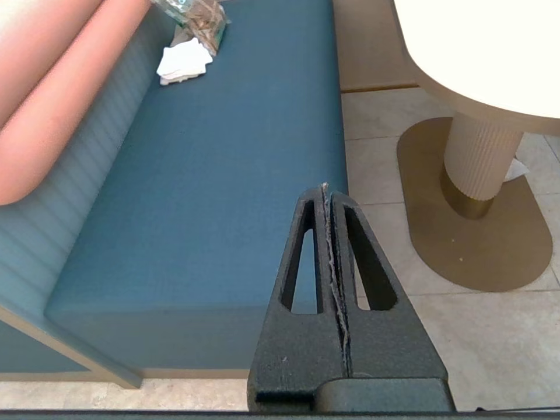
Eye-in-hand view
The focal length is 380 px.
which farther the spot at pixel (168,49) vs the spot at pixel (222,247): the spot at pixel (168,49)
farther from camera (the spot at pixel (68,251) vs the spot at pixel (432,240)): the spot at pixel (432,240)
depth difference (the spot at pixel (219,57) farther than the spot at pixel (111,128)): 20.6cm
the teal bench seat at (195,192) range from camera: 76.8cm
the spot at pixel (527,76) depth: 34.2cm
